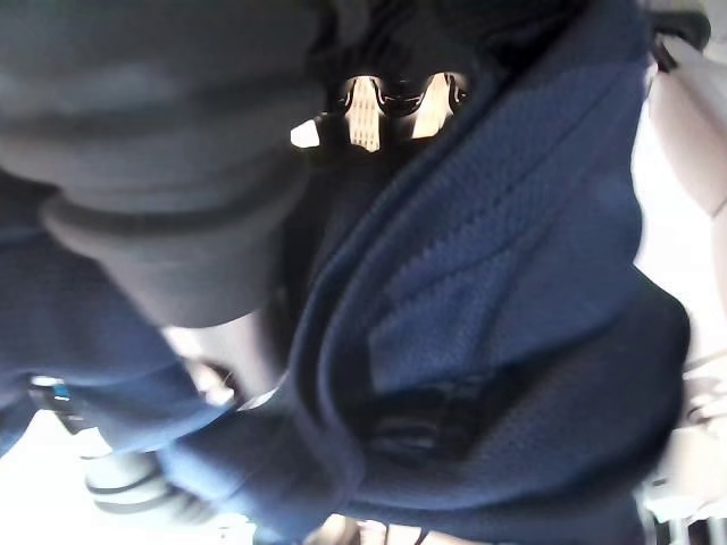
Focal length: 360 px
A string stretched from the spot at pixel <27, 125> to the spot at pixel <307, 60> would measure 0.07 meters.
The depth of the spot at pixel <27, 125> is 0.08 meters.
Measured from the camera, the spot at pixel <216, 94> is 0.09 meters away.
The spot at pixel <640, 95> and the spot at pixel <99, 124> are 0.14 meters apart.
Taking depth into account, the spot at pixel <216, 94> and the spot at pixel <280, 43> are 0.02 meters apart.
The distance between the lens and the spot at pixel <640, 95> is 0.10 meters.
